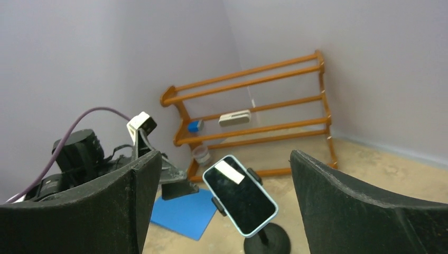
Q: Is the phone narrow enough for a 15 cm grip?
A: yes
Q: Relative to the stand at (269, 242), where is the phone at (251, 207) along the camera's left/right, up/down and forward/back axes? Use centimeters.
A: left: 5.9 / up: 13.4 / back: 15.5
